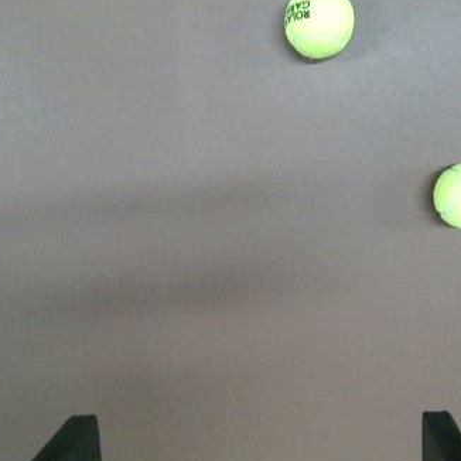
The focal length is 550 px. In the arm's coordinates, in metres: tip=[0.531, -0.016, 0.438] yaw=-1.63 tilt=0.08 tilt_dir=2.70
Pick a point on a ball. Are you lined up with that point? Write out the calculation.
Ball: at (320, 12)
Going straight down, the gripper lands at: (295, 200)
Error right in the picture ≈ 0.026 m
Error up in the picture ≈ 0.186 m
Picture right, in the arm's axes = (cos(yaw), sin(yaw)) = (cos(-1.63), sin(-1.63)) = (-0.059, -0.998)
Picture up, in the arm's axes = (-sin(yaw), cos(yaw)) = (0.998, -0.059)
Move = error right · picture right + error up · picture up = 0.026 · (-0.059, -0.998) + 0.186 · (0.998, -0.059) = (0.184, -0.037) m
Target = tip + move = (0.531, -0.016) + (0.184, -0.037) = (0.715, -0.053) m
Length of the move = √(0.184² + (-0.037)²) = 0.188 m
Lined up (within 0.02 m)? 0.188 ≥ 0.02, so no
